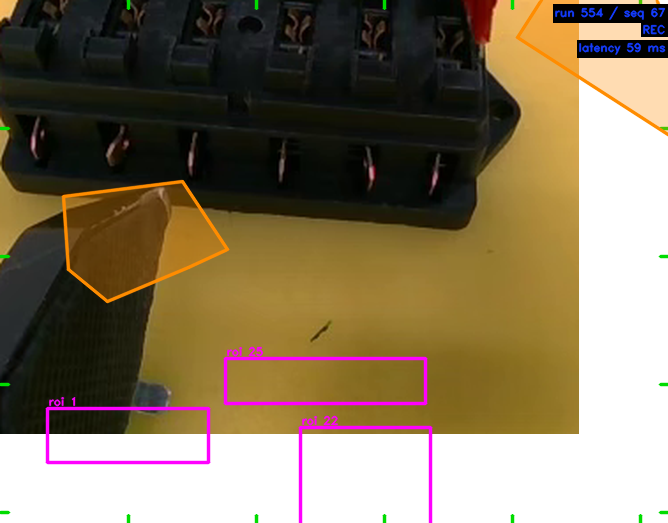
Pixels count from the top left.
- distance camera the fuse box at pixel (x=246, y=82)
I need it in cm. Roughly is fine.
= 13
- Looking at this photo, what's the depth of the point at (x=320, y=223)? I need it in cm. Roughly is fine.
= 14
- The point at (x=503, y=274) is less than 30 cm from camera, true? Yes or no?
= Yes.
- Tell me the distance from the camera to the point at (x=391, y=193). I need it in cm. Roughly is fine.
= 14
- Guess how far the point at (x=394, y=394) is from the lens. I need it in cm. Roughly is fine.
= 13
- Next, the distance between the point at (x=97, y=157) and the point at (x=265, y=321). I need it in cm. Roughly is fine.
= 5
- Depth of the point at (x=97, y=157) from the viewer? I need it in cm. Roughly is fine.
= 14
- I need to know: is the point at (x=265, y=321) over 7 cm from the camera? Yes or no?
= Yes.
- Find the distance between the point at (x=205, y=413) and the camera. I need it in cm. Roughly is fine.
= 13
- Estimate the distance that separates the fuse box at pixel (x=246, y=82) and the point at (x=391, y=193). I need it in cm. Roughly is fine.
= 4
